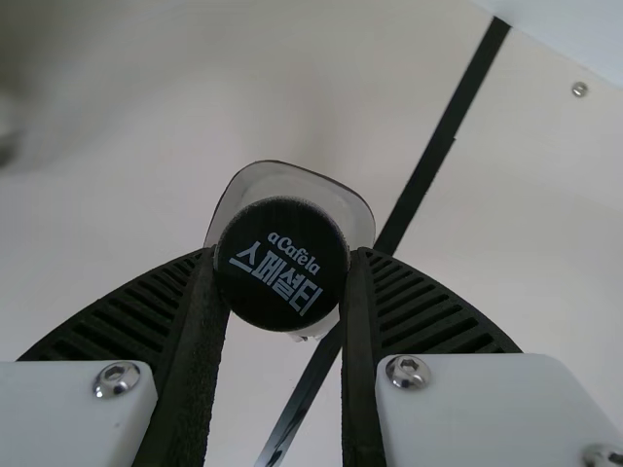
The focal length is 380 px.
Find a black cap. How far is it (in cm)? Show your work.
Pixel: (282, 250)
Edge pixels: (216, 248), (345, 278)
Size in the image = √((345 - 216)² + (278 - 248)²) = 132 px
Real size ≈ 3.6 cm
Depth = focal length × real size / size in the image = 380 × 3.6 / 132 = 10.4 cm
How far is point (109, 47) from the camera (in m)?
0.317
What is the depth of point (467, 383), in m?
0.062
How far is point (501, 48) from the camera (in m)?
0.333
